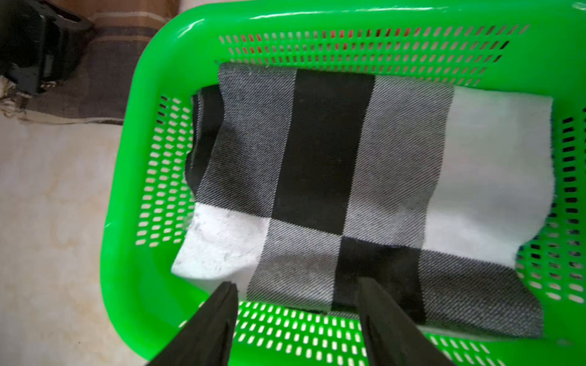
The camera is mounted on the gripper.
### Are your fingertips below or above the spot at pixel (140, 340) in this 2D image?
Above

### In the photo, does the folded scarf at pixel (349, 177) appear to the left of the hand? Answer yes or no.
No

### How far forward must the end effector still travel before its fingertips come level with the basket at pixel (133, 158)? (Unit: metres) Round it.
0.10 metres

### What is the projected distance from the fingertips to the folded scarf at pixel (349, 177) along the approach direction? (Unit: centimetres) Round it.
13 centimetres

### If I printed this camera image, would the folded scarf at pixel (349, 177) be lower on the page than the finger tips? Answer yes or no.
No

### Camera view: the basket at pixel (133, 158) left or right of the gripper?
Left

